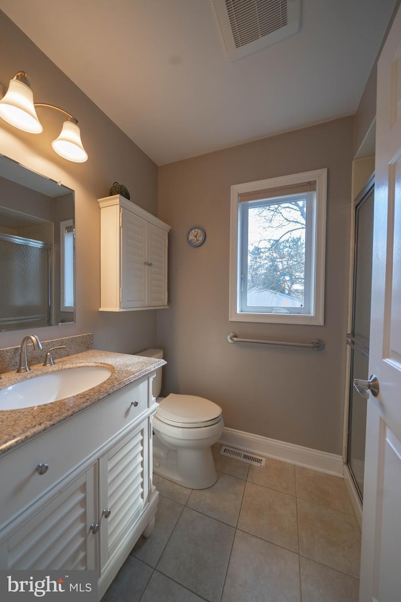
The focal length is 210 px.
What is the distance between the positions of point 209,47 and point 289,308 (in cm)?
155

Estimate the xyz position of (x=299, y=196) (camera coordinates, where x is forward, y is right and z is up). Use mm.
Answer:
(1568, 731, 773)

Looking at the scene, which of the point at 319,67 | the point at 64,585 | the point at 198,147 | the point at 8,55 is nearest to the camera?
the point at 64,585

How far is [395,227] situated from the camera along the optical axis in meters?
0.58

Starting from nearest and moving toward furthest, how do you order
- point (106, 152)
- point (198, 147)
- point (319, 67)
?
1. point (319, 67)
2. point (106, 152)
3. point (198, 147)

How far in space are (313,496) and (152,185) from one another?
255 centimetres

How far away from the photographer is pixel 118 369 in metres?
0.94

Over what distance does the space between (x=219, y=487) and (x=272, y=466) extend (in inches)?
17.2

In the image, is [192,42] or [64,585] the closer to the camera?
[64,585]

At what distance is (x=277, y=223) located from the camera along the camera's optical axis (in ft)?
5.37

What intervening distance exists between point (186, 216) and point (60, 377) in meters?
1.47

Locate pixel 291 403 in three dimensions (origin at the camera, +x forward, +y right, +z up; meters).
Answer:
(1.56, 0.67, -0.76)

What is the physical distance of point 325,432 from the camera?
4.89 ft

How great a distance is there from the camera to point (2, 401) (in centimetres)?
75

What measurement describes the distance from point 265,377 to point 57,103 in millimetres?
2111

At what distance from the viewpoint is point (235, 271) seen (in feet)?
5.45

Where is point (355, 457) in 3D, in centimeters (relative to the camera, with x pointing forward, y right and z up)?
(130, 95, -96)

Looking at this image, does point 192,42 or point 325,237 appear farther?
point 325,237

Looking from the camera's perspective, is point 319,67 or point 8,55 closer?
point 8,55

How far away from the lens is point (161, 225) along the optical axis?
172 cm

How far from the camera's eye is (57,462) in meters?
0.60

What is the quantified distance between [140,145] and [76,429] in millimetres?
1935

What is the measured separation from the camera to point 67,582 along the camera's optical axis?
25.7 inches
